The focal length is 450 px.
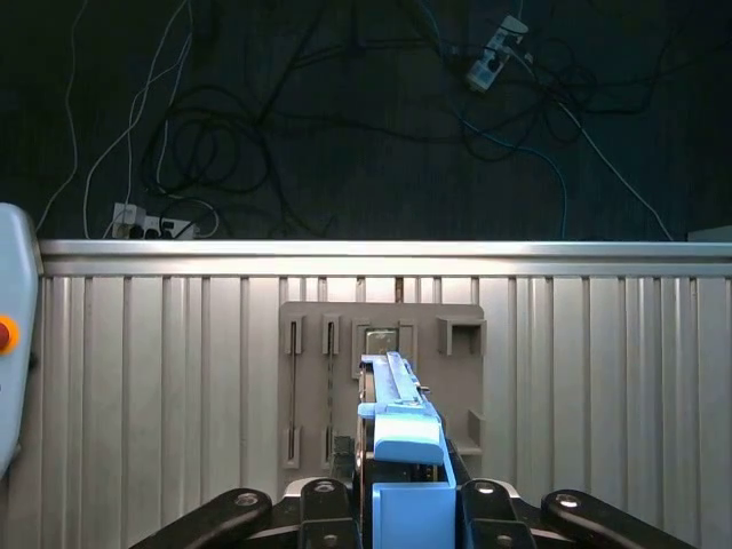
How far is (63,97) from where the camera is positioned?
4.121 ft

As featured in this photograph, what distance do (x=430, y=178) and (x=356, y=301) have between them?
88.9cm

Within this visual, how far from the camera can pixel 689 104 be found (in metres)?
1.288

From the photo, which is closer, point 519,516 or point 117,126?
point 519,516

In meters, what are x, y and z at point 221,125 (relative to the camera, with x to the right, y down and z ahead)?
(-0.405, -0.435, 1.263)

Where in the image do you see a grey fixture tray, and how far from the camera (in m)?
[458,332], 0.456 m

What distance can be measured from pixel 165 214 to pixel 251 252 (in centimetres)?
91.2

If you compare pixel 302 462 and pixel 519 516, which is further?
pixel 302 462

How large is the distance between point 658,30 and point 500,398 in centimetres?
136.8

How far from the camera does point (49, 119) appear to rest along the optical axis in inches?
49.34

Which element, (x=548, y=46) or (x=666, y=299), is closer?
(x=666, y=299)

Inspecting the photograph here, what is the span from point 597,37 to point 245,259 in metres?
1.326

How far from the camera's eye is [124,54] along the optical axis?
4.144 ft

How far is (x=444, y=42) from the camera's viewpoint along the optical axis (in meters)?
1.275

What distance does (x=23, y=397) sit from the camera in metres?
0.424

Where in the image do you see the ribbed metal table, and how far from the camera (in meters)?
(173, 378), 0.457 meters

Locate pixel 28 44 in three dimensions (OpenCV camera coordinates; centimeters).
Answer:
(-94.8, -66.4, 125.8)

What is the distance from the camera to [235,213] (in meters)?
1.256

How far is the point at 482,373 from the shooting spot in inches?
18.17
